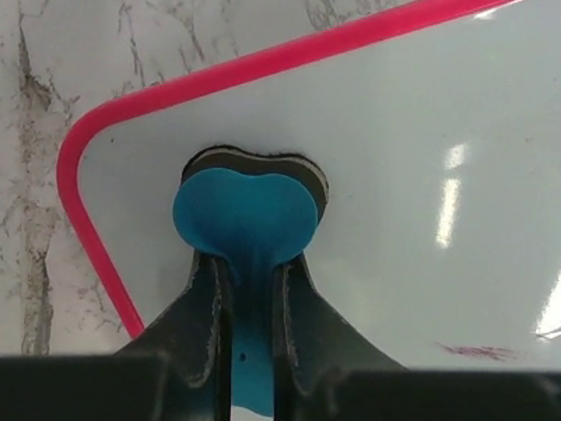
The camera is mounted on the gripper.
[request] What distance is the spot at pixel (536,102) from the camera at?
a. 185 mm
b. 122 mm
[reply] b
[request] What is the distance between the camera and the spot at pixel (59,316)?
a. 389 mm
b. 181 mm
[reply] b
[request] Roughly how far is the spot at pixel (480,14) from the spot at pixel (413,311) in the actual scene?
a. 57 mm
b. 85 mm
[reply] b
[request] Seen from the camera, which is farther off, the spot at pixel (480,14) or the spot at pixel (10,182)?
a. the spot at pixel (10,182)
b. the spot at pixel (480,14)
[reply] a
[request] Which of the spot at pixel (132,48) and the spot at pixel (465,320) is the camera farther from?
a. the spot at pixel (465,320)
b. the spot at pixel (132,48)
[reply] b
